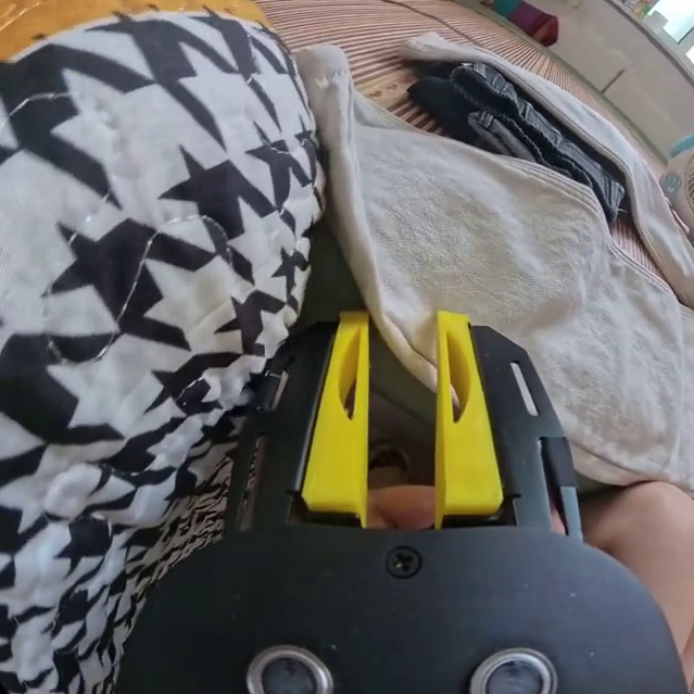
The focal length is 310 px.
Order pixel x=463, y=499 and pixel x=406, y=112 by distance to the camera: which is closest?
Pixel x=463, y=499
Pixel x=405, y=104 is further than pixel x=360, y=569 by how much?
About 237 millimeters
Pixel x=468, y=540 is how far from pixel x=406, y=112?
About 381 millimeters
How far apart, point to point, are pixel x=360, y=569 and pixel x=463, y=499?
About 29 millimeters
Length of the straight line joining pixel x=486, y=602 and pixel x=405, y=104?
About 412 millimeters
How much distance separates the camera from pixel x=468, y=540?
About 49 millimeters
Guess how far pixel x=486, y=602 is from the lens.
About 39 millimeters
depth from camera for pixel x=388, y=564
About 49 millimeters
